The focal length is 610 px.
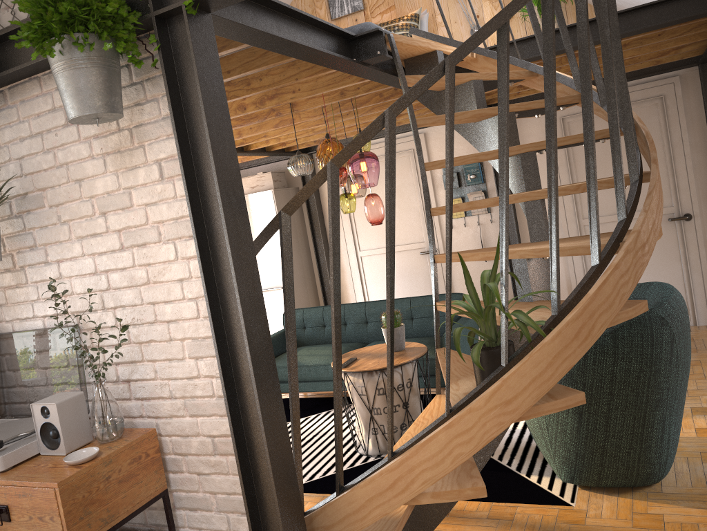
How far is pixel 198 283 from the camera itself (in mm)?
2136

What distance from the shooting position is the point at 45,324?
2495 millimetres

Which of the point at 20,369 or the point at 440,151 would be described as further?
the point at 440,151

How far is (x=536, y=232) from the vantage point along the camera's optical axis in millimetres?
2778

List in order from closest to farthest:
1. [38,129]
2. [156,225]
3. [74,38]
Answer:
[74,38], [156,225], [38,129]

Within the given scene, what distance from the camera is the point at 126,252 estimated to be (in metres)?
2.26

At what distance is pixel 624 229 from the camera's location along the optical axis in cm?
228

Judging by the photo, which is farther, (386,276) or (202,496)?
(202,496)

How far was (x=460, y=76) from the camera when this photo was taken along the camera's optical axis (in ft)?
10.8

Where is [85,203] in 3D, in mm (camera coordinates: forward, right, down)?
(2317, -1014, -136)

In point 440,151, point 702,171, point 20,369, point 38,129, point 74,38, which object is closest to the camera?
point 74,38

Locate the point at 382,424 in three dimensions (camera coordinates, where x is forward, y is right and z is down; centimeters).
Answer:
(395, 19, 119)

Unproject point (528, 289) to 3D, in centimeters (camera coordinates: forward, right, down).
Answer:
(261, 75, 21)

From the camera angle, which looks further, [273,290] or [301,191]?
[273,290]

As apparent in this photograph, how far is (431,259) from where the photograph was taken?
3021 mm

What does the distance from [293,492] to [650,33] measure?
11.2ft

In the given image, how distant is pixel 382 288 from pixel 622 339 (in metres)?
4.26

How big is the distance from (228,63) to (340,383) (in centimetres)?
173

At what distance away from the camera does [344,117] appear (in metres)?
5.14

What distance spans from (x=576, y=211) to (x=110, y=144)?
488 cm

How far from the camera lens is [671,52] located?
477cm

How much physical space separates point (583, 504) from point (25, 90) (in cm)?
313

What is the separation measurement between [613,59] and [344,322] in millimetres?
3642
